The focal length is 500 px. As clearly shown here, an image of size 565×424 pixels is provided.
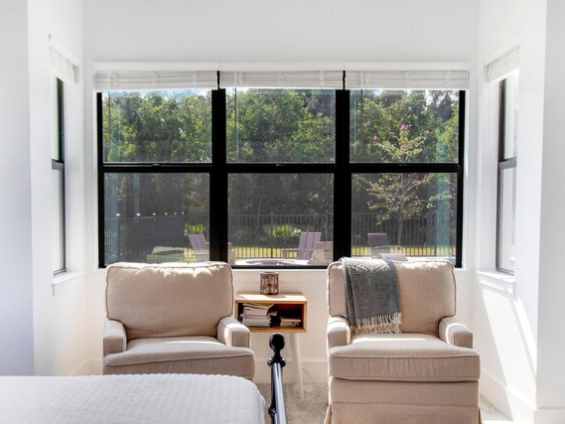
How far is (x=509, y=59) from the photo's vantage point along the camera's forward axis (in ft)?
10.6

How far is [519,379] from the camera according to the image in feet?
9.98

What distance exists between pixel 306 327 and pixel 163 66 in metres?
2.15

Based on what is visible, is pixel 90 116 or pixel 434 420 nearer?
pixel 434 420

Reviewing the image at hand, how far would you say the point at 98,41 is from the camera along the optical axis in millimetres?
3665

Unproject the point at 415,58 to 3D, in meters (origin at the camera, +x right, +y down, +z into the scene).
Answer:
(0.98, -1.13, 3.67)

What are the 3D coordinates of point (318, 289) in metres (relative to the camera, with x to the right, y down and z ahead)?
(0.27, 0.58, 3.72)

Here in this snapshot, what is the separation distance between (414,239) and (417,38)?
150cm

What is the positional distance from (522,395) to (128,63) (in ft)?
11.3

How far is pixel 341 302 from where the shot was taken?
3.22 metres

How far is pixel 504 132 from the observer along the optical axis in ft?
11.6

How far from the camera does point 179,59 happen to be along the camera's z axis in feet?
12.0

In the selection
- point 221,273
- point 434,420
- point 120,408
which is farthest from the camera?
point 221,273

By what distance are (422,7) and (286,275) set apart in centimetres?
221

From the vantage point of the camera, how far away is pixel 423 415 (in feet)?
8.76

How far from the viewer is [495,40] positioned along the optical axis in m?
3.41

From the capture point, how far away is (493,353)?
11.1ft

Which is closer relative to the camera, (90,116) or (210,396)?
(210,396)

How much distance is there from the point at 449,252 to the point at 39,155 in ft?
9.58

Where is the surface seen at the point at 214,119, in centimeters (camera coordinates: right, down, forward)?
(-51, -69, 373)

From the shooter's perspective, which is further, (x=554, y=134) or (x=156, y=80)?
(x=156, y=80)

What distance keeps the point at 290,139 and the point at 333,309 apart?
4.31 ft

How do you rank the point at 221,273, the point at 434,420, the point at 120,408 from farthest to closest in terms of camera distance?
the point at 221,273, the point at 434,420, the point at 120,408
